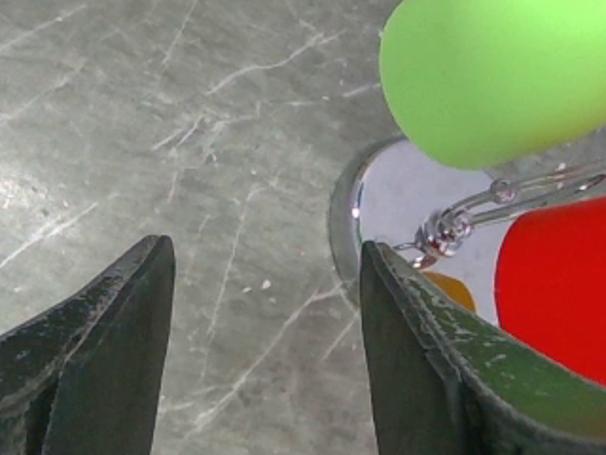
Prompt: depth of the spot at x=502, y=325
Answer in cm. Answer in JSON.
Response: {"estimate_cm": 28.1}

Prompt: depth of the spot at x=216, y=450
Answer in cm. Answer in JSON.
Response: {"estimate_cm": 40.5}

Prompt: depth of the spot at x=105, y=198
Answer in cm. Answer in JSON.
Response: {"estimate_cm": 41.6}

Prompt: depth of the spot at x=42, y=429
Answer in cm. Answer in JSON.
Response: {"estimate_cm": 7.4}

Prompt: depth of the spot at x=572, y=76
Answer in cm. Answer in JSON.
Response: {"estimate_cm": 24.2}

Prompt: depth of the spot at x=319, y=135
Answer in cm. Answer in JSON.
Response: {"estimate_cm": 49.8}

